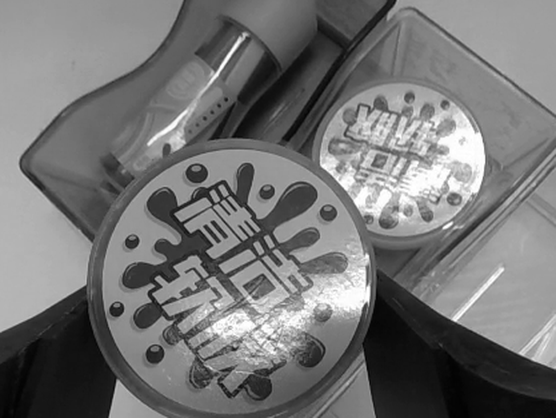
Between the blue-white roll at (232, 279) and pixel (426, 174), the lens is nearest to the blue-white roll at (232, 279).
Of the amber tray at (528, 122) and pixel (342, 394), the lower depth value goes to the amber tray at (528, 122).
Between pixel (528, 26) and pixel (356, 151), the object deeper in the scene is pixel (528, 26).
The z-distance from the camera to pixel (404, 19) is 8.3 in.
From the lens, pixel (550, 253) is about 9.9 in away.
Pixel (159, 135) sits 9.2 in from the camera.
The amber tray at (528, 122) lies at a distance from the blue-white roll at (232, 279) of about 5.7 in.
